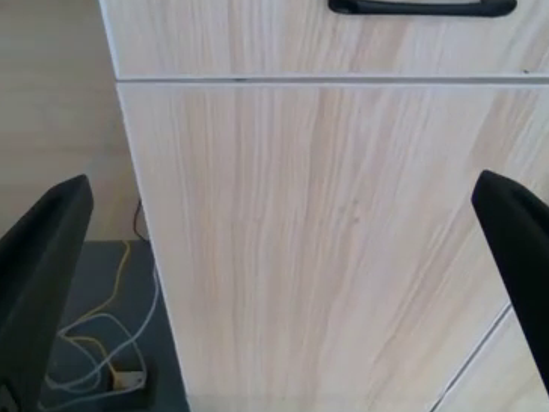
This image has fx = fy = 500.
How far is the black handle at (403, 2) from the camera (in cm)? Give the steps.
Physical size ≈ 14.1 cm
Edges: (327, 1), (516, 4)
Size in pixels = √((516 − 327)² + (4 − 1)²) = 189 px
Distance from the camera = focal length × physical size ÷ size in pixels = 500 × 14.1 ÷ 189 = 37.3 cm
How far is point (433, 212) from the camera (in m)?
0.544
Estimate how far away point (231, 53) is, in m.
0.395
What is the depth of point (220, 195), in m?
0.528
